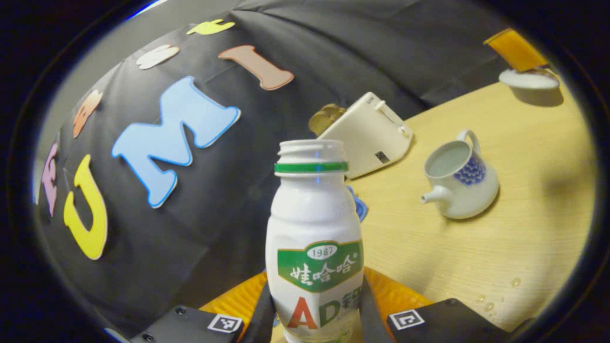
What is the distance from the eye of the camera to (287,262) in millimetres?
80

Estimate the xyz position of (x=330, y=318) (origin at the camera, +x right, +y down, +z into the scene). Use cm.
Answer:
(1.3, 9.4, 7.7)

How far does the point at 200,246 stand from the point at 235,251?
0.314ft

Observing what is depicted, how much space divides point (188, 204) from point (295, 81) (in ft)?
1.712

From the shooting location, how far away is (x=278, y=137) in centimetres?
51.6

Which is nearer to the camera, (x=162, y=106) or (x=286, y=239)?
(x=286, y=239)

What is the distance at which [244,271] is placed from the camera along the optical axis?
0.424 metres

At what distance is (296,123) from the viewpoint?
0.539 meters

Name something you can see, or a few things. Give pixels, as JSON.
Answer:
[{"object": "light wooden bench", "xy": [464, 255]}, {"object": "white disc-shaped lid", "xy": [529, 78]}]

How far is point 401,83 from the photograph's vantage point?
53.5 cm

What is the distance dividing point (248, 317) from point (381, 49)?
29.55 inches

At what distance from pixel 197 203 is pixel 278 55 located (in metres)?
0.629

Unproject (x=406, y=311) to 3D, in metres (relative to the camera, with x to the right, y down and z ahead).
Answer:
(0.045, 0.069, 0.053)

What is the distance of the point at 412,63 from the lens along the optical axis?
43.2 cm

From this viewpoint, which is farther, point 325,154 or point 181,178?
point 181,178

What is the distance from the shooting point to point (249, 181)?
18.46 inches

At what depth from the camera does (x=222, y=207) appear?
1.430 feet
